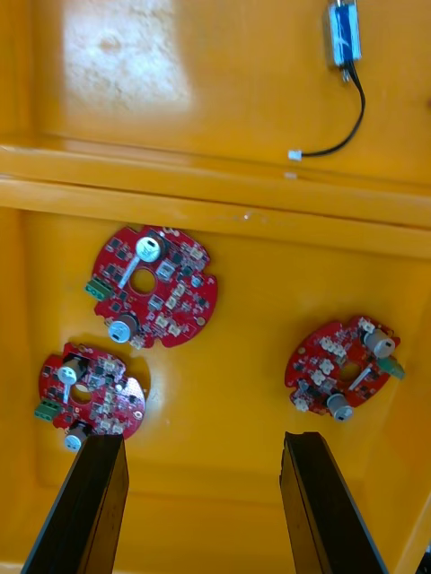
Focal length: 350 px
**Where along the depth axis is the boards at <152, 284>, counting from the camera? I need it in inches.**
Roughly 10.1 inches from the viewpoint.

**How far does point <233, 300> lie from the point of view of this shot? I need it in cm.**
About 26.3 centimeters from the camera.

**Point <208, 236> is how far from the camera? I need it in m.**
The camera is 0.246 meters from point <208, 236>.

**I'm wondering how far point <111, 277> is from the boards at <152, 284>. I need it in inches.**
Straight line: 1.2 inches.

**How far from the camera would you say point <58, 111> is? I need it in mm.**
About 222 millimeters.

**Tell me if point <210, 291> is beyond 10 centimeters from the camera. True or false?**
True.

